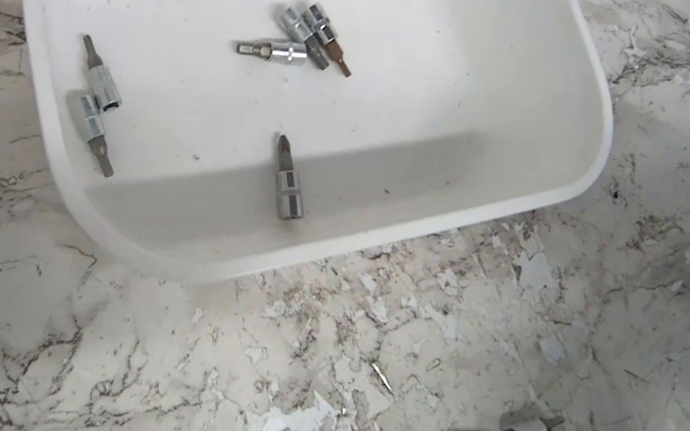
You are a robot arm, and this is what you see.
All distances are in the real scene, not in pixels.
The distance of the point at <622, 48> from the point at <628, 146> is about 0.064 metres.
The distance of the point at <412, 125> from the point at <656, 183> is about 0.173 metres.
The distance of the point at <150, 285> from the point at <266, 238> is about 0.056 metres.
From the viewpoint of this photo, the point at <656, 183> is 0.393 metres away.
